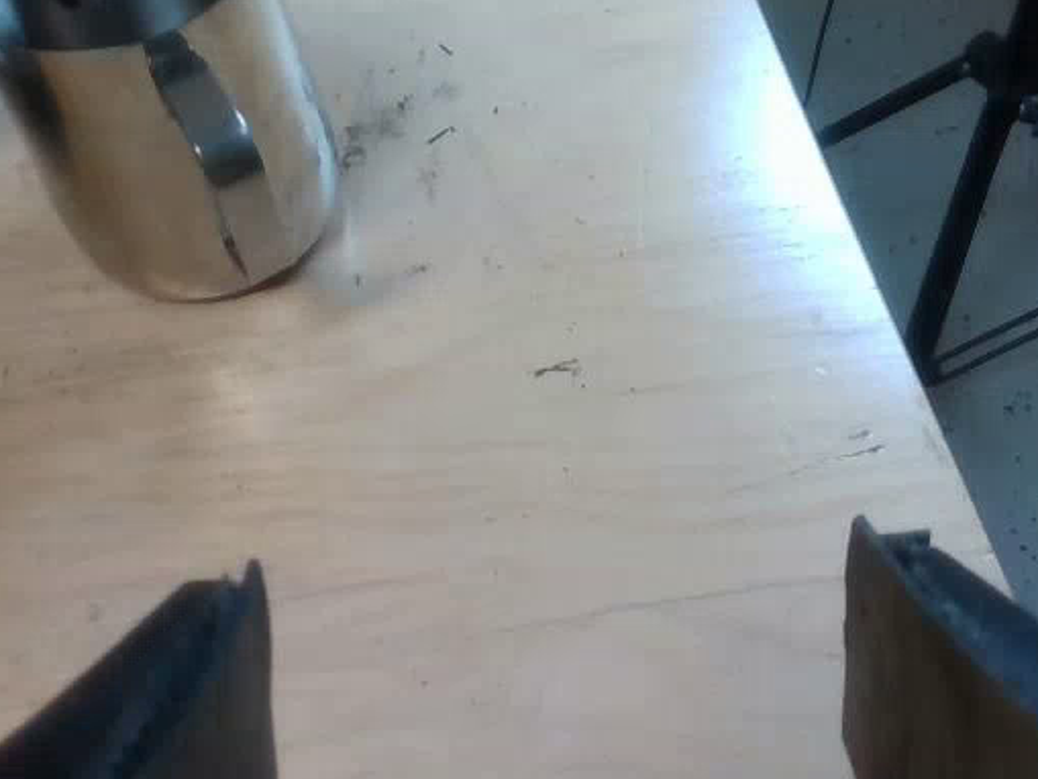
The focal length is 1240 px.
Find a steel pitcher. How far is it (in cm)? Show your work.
Location: (149, 105)
Endpoints: (21, 125), (291, 30)
Apparent size = √((291 − 21)² + (125 − 30)²) = 286 px
Real size ≈ 6.9 cm
Depth = focal length × real size ÷ apparent size = 1240 × 6.9 ÷ 286 = 29.9 cm
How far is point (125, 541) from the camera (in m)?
0.309
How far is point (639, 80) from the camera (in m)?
0.386
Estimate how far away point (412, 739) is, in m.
0.277
